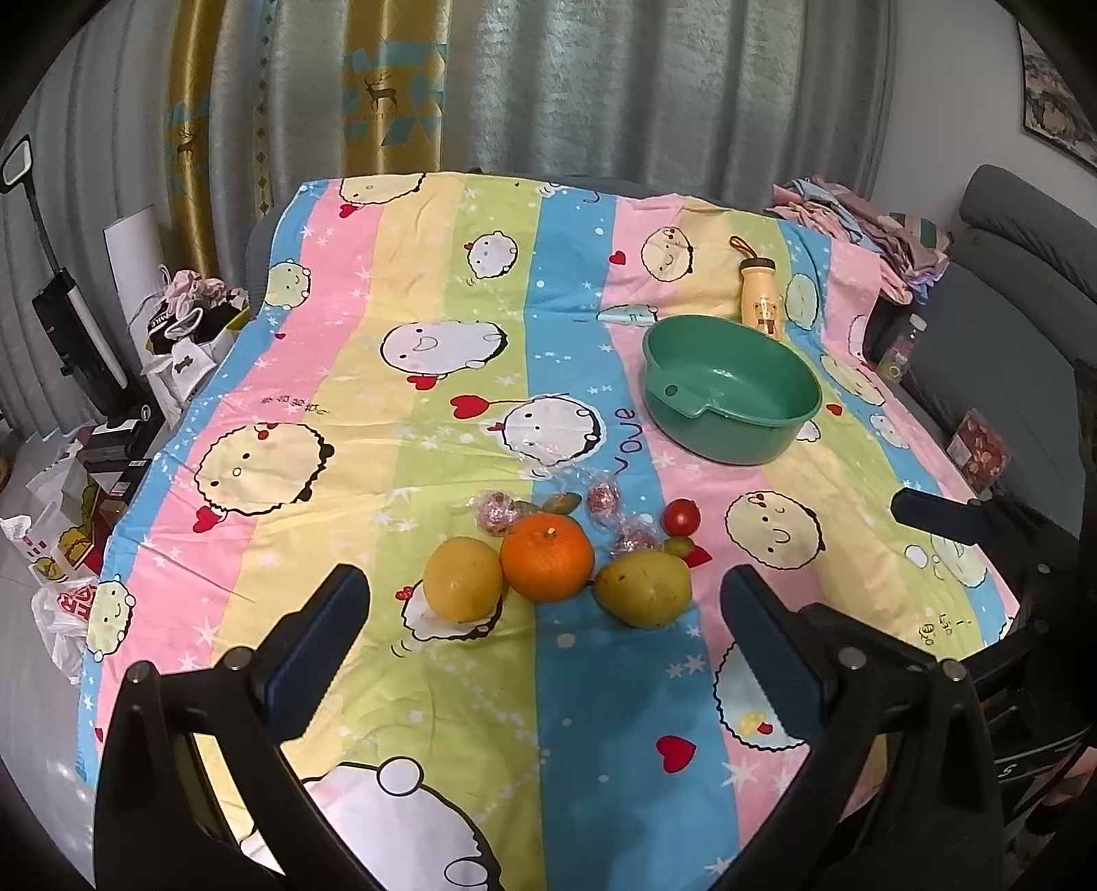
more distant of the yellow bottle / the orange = yellow bottle
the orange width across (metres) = 0.062
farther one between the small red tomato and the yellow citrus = small red tomato
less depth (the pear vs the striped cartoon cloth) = pear
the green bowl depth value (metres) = 0.497
